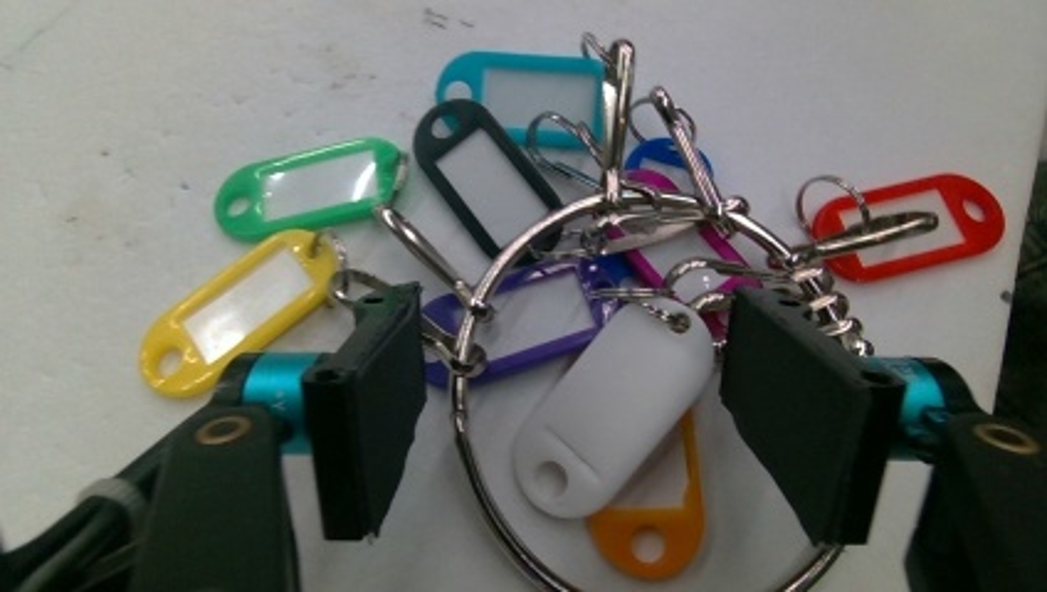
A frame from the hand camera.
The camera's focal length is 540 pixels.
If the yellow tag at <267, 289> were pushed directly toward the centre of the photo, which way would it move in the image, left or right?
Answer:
right
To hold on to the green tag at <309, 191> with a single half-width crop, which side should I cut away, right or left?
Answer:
right
